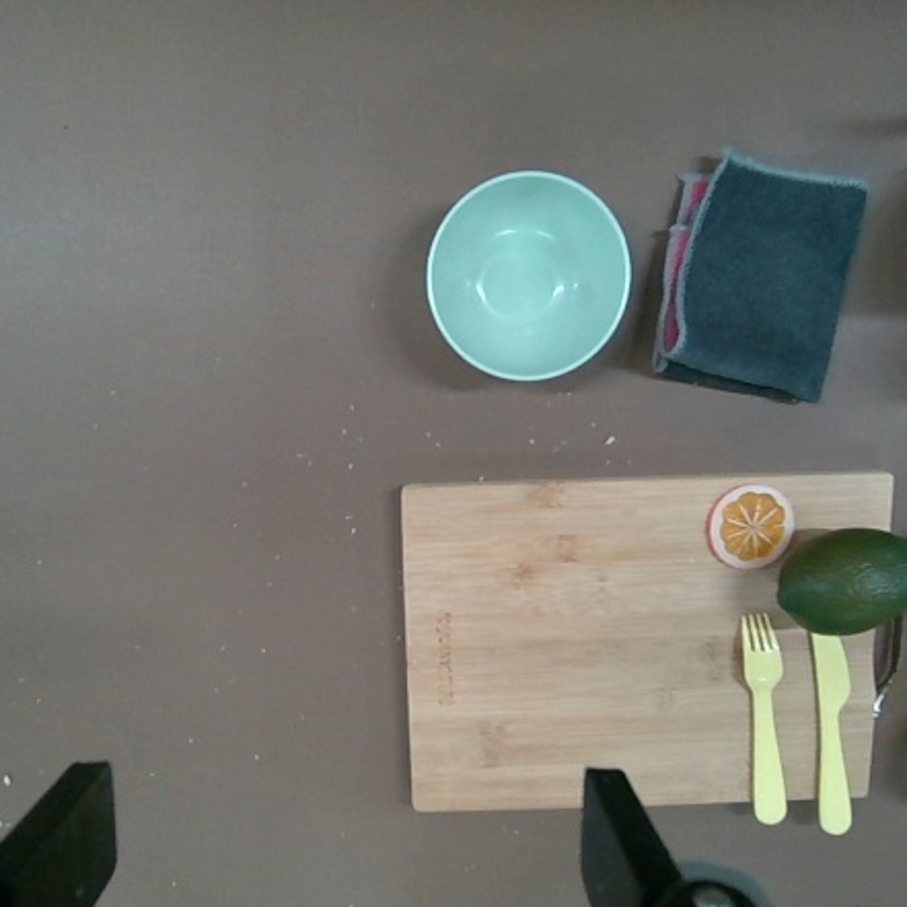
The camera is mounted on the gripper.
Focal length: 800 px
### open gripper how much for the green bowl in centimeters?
About 11.9 centimeters.

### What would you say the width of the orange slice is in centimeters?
About 5.7 centimeters.

